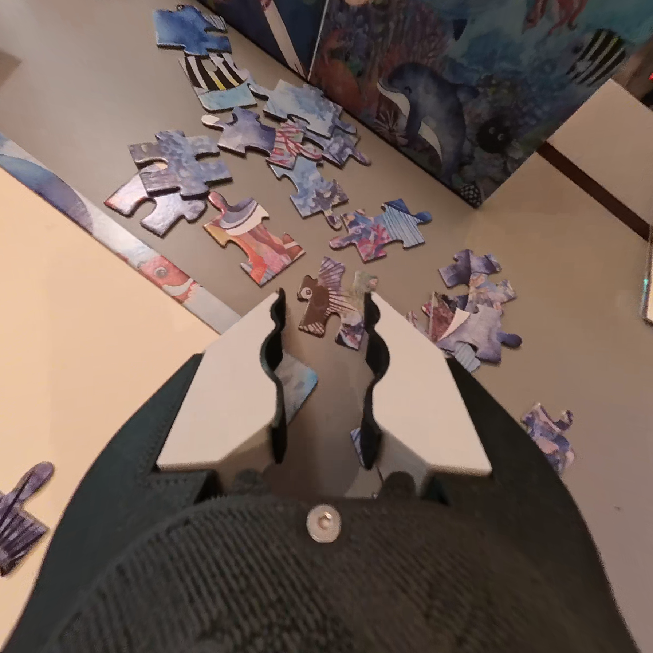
Prompt: How much distance separates the camera from pixel column 0, row 468?
Response: That's 11.4 centimetres.

Prompt: Measure the straight-line distance from pixel column 578, row 360 to pixel column 146, row 410.
Response: Somewhere around 23.7 centimetres.

Prompt: Compute the depth difference, pixel column 642, row 421 minus pixel column 71, row 117.
Response: Roughly 2.5 centimetres farther from the camera.

Prompt: How far into the scene is pixel column 146, row 410, counting from the camera?
Response: Close to 7.4 centimetres.

